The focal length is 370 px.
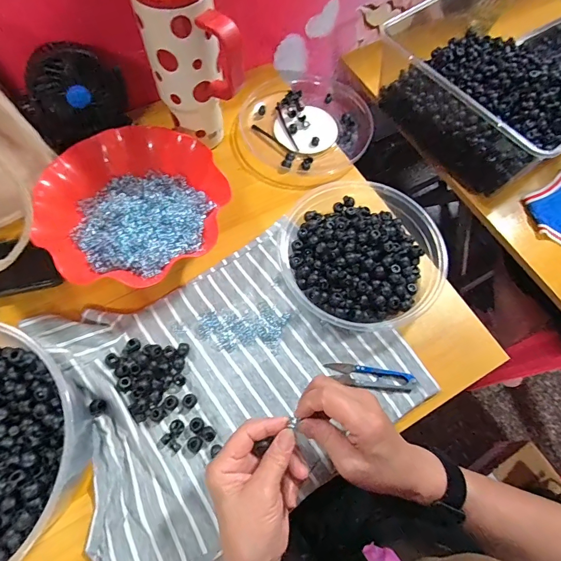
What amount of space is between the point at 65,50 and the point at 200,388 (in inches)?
16.96

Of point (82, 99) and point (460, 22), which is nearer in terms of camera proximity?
point (82, 99)

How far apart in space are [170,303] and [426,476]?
327 mm

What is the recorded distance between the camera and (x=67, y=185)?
0.48 m

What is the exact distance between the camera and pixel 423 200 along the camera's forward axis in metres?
1.20

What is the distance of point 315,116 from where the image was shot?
58.8 cm

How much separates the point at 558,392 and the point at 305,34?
41.22 inches

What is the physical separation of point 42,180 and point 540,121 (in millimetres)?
685

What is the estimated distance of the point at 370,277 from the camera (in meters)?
0.45

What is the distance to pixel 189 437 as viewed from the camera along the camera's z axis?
39.7 cm

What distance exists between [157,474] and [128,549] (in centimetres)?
6.6

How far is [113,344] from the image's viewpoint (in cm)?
43.1

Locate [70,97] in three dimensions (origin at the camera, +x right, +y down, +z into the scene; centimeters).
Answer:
(-26.1, -22.7, 46.2)

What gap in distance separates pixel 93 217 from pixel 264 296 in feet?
0.79

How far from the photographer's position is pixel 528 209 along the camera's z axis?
589 millimetres

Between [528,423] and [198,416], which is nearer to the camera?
[198,416]

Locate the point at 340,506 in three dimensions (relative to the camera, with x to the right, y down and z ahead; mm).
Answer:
(76, 289, 475)

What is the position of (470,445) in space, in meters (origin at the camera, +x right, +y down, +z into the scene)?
(0.459, 0.399, 0.901)

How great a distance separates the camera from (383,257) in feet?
1.51

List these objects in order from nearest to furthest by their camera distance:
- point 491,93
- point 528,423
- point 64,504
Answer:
point 64,504
point 491,93
point 528,423

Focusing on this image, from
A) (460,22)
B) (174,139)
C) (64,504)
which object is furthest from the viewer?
(460,22)

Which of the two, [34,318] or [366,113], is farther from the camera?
[366,113]

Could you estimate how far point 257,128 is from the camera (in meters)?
0.58
